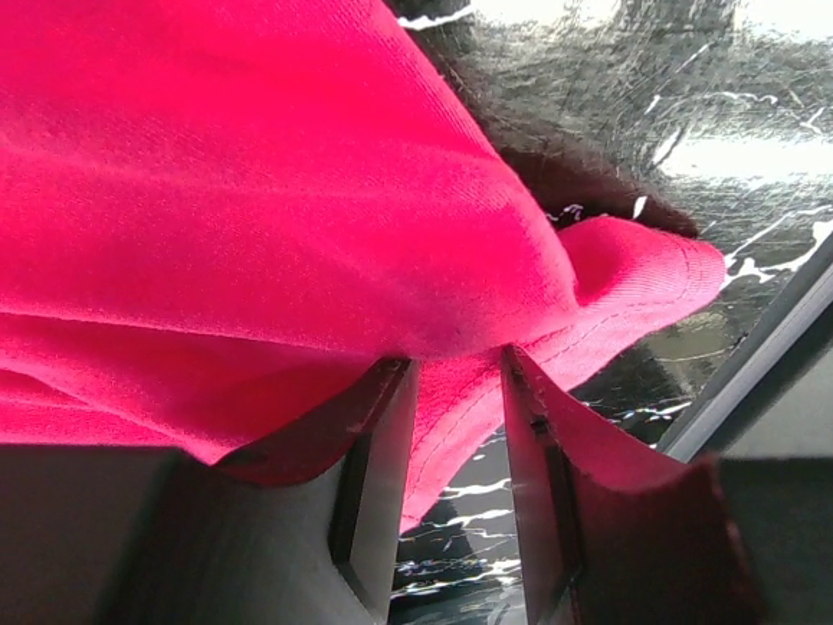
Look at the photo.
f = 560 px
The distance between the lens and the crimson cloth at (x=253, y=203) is 0.100 m.
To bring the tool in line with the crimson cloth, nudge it left.
